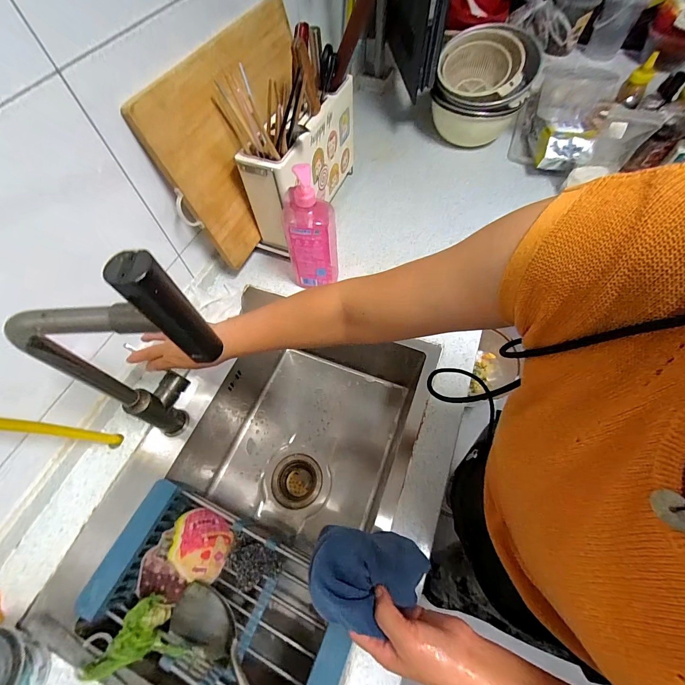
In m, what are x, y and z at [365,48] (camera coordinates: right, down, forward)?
(0.077, -0.979, 1.084)

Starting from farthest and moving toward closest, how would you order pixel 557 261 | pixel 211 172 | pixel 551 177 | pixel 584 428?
pixel 551 177
pixel 211 172
pixel 584 428
pixel 557 261

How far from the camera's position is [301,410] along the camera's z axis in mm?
798

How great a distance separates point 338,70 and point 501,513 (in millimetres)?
1051

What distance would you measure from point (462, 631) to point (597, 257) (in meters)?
0.343

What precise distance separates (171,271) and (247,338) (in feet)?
1.098

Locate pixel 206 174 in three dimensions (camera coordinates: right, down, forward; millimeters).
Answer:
(-246, -302, 585)

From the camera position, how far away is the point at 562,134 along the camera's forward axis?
0.817 meters

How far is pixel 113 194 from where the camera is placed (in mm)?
507

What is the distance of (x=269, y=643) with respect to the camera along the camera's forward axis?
50.6 centimetres

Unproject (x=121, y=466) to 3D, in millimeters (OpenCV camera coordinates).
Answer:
(-381, 214, 561)

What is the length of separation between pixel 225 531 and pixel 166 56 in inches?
53.67

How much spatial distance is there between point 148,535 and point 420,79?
3.952 ft

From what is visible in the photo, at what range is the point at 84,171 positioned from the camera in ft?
1.534

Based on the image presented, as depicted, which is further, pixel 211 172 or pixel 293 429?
pixel 293 429

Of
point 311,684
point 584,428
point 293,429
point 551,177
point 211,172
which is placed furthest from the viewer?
point 551,177

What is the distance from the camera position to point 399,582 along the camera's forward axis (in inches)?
13.51

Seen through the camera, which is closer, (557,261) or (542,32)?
(557,261)

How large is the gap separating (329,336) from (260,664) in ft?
1.704

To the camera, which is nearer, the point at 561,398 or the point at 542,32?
the point at 561,398

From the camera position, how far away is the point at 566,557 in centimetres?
25.2

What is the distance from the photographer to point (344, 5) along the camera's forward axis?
804 mm

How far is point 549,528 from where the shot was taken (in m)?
0.268
